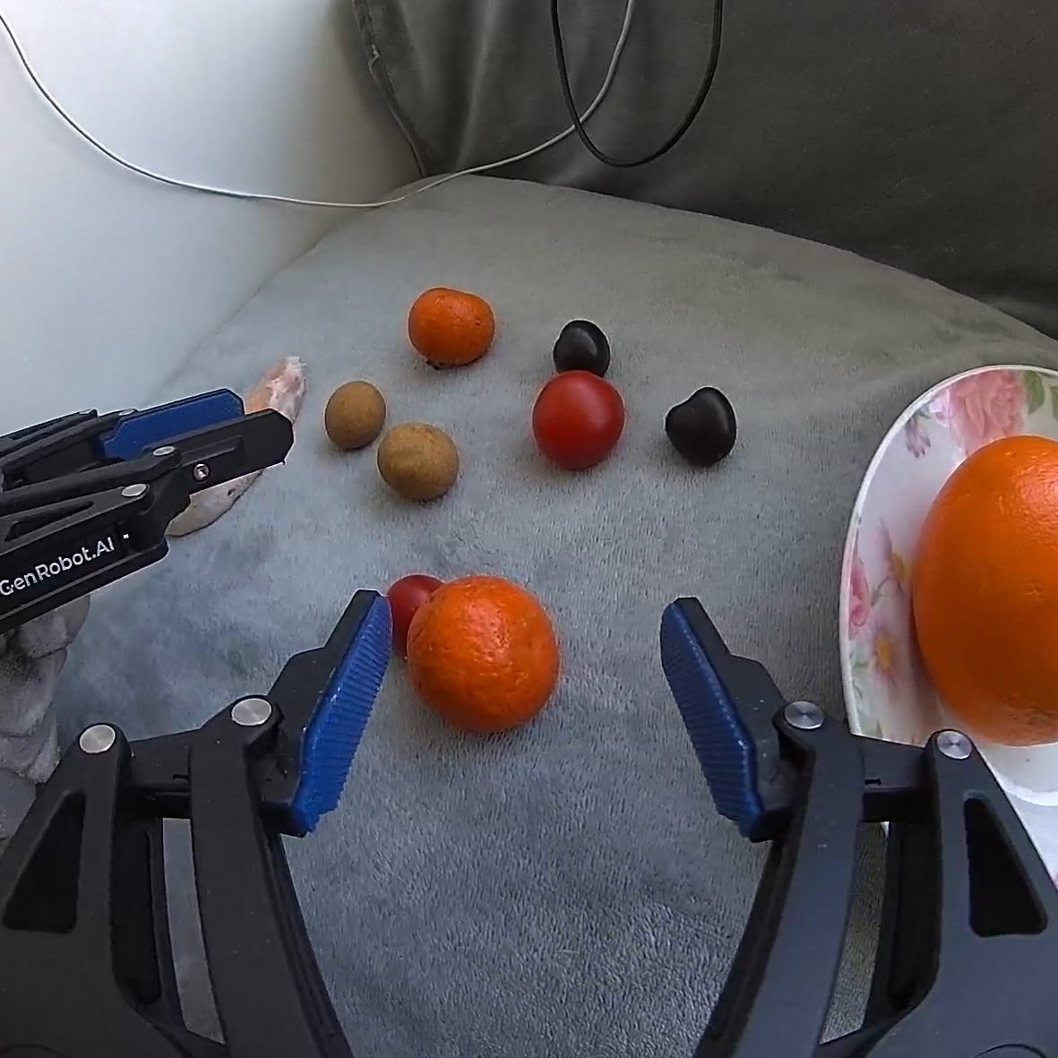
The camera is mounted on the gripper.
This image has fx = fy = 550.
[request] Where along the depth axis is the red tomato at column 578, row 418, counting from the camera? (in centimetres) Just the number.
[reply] 17.6
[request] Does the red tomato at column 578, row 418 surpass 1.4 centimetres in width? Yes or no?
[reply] Yes.
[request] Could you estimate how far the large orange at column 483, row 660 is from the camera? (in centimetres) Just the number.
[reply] 12.1
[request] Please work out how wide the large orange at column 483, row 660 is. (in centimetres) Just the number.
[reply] 3.7
